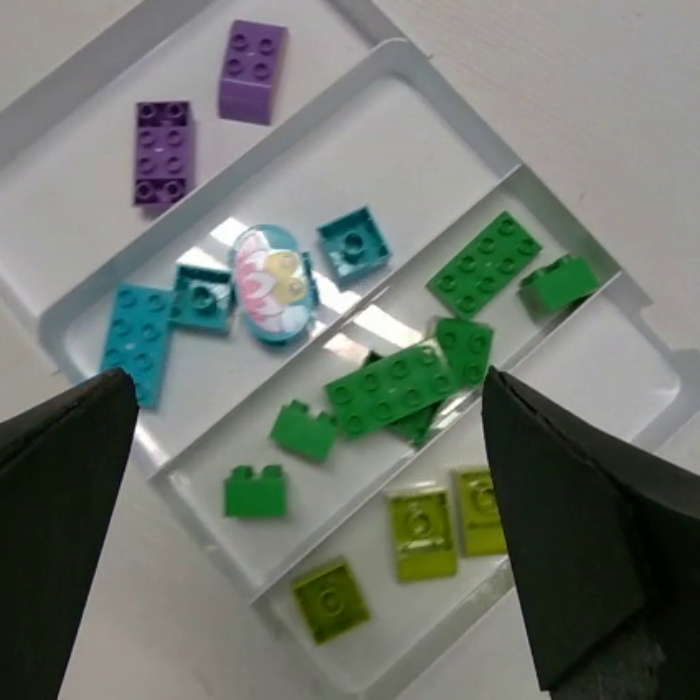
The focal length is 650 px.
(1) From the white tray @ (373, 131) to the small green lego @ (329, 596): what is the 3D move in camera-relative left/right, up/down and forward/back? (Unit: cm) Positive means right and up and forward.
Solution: [-2.6, -25.5, -6.1]
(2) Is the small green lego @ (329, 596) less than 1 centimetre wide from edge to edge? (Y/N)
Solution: N
